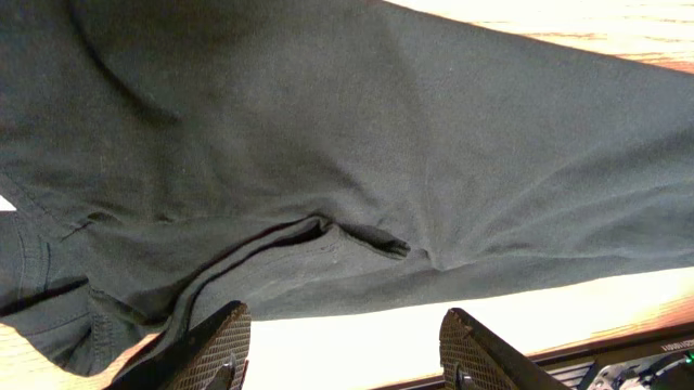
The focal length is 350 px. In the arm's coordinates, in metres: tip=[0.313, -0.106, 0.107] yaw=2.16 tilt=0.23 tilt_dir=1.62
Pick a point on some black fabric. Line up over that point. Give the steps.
Black fabric: at (305, 157)
Spot straight below the gripper: (305, 142)
Offset right in the picture: about 0.000 m
Offset up in the picture: about -0.009 m
Picture right, in the arm's axes = (cos(yaw), sin(yaw)) = (cos(2.16), sin(2.16)) = (-0.556, 0.831)
Picture up, in the arm's axes = (-sin(yaw), cos(yaw)) = (-0.831, -0.556)
Move = offset right * picture right + offset up * picture up = 0.000 * (-0.556, 0.831) + (-0.009) * (-0.831, -0.556) = (0.007, 0.005) m
New position = tip + move = (0.313, -0.106) + (0.007, 0.005) = (0.320, -0.101) m
Distance to move = sqrt(0.007^2 + 0.005^2) = 0.009 m
Already lined up (within 0.02 m)? 0.009 < 0.02, so yes
